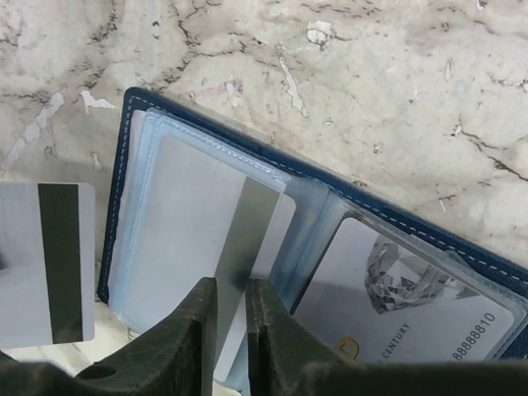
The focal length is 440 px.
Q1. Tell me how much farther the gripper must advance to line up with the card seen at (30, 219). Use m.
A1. 0.019

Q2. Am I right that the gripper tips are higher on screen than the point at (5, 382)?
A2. yes

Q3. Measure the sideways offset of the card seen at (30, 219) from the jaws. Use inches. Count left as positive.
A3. +2.7

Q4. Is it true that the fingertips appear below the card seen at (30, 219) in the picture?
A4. yes

